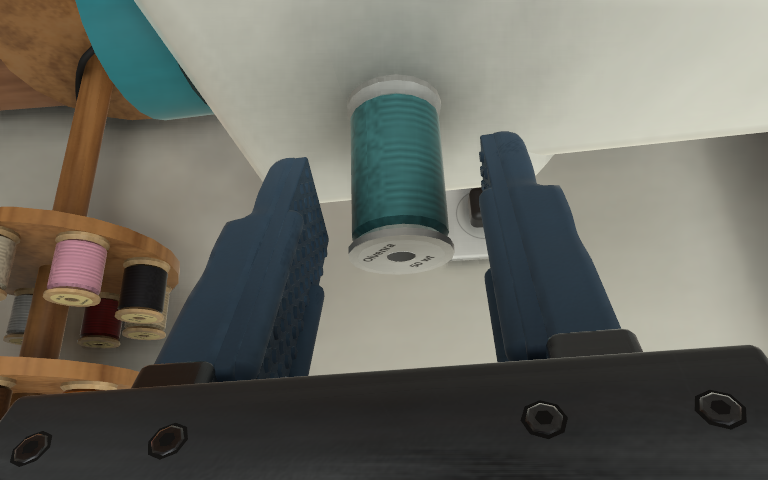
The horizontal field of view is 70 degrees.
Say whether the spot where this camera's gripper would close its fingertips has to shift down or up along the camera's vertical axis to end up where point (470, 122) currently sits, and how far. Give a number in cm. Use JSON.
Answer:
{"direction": "up", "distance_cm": 2.5}

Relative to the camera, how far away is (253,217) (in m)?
0.123

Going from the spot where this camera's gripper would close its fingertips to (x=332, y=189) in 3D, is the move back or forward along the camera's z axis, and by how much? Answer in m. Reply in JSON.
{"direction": "forward", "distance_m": 0.065}

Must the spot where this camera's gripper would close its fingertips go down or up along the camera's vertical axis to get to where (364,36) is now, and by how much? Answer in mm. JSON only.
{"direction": "up", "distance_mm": 39}

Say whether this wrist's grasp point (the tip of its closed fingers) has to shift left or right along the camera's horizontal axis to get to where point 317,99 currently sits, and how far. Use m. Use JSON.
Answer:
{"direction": "left", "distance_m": 0.024}

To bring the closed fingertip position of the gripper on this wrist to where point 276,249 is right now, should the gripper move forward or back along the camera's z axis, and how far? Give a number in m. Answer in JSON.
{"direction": "back", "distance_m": 0.039}

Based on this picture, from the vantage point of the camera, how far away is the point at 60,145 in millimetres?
585

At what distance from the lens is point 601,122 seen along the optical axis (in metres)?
0.183

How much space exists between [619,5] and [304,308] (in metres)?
0.107

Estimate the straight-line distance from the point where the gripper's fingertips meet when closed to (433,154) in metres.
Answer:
0.014

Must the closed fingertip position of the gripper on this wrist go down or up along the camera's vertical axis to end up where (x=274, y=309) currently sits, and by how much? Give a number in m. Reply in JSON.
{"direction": "down", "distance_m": 0.026}

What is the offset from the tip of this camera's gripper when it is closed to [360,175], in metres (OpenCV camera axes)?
(-0.011, -0.004, -0.002)

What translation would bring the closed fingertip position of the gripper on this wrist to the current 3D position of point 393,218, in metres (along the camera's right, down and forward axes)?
(-0.002, 0.008, -0.012)

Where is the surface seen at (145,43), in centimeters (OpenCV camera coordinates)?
(-7.3, -6.0, 16.9)

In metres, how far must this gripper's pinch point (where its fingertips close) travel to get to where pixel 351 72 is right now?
0.036

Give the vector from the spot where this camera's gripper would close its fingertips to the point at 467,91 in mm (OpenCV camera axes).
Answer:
(21, -31, 13)

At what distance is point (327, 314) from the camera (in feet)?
1.609

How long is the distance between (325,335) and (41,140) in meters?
0.382

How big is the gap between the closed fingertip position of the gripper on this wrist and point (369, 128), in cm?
1.9

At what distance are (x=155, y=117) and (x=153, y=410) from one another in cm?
15.8
